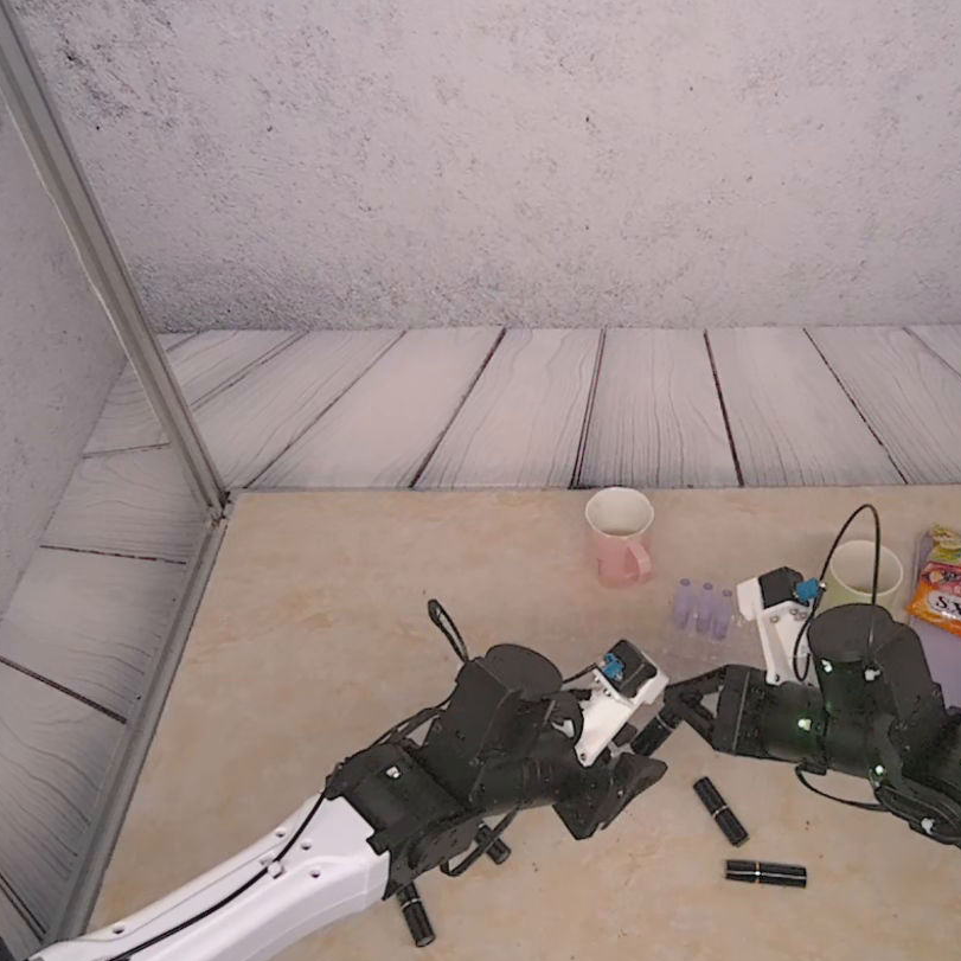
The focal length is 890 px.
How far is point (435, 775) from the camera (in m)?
0.602
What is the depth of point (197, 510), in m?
1.255
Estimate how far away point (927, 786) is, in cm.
54.8
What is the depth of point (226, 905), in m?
0.475
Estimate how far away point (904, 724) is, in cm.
56.6
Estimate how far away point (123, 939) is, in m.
0.451
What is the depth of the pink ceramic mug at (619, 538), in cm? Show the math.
Edge pixels: (619, 486), (619, 590)
True size ≈ 12.7 cm
Size in pixels = 590 - 486 = 104 px
Distance from the camera = focal length * true size / size in pixels = 890 * 12.7 / 104 = 108.7 cm
